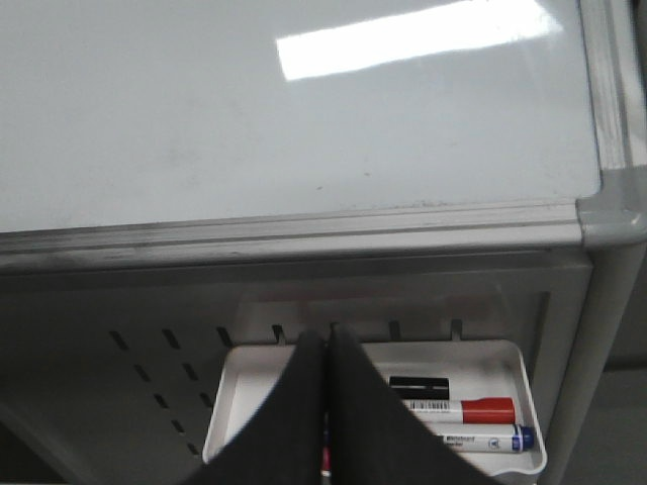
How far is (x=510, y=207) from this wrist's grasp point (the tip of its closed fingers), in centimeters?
12.3

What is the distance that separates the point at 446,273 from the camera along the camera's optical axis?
27.7 centimetres

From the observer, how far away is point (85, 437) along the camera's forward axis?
1.496ft

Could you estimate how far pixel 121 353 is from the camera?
0.362m

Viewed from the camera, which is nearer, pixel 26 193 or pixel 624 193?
pixel 624 193

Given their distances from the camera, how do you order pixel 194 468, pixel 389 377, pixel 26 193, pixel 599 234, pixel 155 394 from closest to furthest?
pixel 599 234, pixel 26 193, pixel 389 377, pixel 155 394, pixel 194 468

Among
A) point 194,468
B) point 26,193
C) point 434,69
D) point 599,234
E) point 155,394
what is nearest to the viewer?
point 599,234

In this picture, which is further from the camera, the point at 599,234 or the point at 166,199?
the point at 166,199

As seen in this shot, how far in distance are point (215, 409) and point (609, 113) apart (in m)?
0.280

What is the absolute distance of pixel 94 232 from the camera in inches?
9.15

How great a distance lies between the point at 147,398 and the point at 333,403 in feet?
1.186

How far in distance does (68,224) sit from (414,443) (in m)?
0.216

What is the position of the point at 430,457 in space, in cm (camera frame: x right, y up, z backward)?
(1.4, -3.0, -6.6)

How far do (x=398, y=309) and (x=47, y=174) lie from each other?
0.686 feet

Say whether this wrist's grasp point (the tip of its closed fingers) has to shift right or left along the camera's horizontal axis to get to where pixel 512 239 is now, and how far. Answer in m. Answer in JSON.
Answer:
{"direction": "right", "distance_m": 0.074}

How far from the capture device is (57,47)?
247 millimetres

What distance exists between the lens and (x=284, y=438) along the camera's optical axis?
0.237 ft

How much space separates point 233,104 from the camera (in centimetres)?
23.2

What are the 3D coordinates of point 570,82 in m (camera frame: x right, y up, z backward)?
(0.102, 0.063, -0.209)

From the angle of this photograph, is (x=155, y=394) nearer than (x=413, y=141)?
No

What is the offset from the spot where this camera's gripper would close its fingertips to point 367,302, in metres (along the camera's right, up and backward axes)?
(0.024, -0.012, -0.190)

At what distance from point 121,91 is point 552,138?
0.198 metres

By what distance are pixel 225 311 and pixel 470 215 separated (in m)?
0.179

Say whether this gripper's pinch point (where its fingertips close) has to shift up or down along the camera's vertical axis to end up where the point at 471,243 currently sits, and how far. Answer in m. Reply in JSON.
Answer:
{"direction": "up", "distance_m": 0.027}

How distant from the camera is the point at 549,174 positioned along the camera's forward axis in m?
0.206

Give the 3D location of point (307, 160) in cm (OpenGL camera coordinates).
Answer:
(-0.9, 3.2, -22.3)

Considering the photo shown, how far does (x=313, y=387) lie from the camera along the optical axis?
0.087 metres
